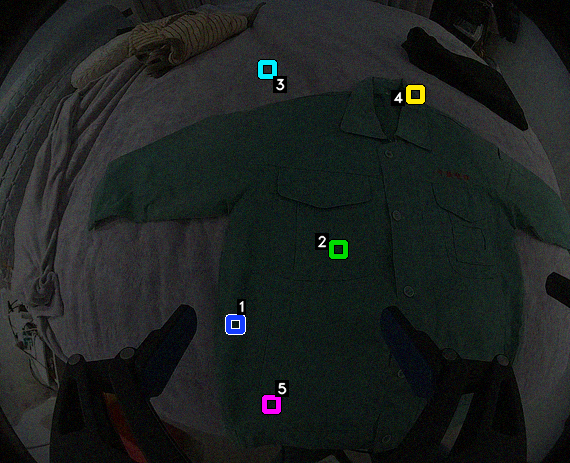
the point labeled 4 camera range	34.7 cm
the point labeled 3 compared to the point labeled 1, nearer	The point labeled 1
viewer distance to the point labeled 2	28.3 cm
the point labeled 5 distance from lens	23.7 cm
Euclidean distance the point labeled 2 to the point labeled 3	46.4 cm
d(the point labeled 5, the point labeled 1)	12.4 cm
